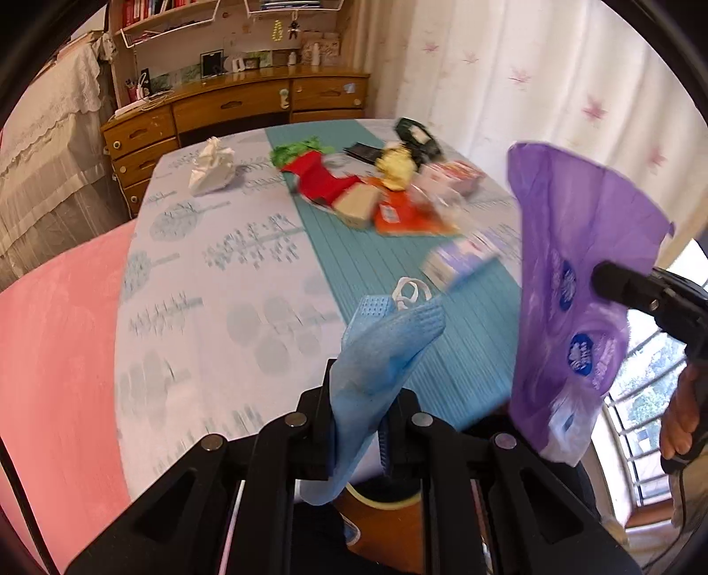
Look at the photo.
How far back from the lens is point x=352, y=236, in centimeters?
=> Approx. 31.9 cm
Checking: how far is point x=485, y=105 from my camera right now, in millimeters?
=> Approx. 497 mm
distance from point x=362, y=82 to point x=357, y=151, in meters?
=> Approx. 0.807 m
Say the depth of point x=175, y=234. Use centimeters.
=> Approx. 30.0 cm
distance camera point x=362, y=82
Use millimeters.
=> Approx. 899 mm
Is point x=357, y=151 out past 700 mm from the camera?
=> No
